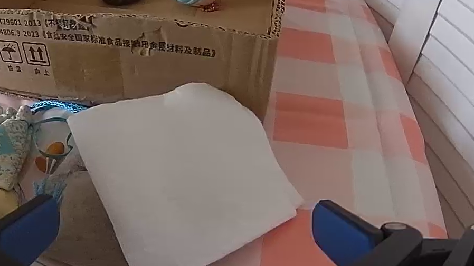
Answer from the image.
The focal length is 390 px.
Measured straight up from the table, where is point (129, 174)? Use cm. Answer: 3.9
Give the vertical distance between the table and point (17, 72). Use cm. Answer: 2.5
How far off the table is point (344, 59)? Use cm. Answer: 0.0
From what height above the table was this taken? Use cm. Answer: 19.4
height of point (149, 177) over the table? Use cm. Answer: 3.8
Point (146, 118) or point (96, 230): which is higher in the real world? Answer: point (146, 118)
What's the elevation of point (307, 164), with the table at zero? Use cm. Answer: 0.0
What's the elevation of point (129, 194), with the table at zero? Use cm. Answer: 3.9
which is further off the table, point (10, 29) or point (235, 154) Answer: point (10, 29)
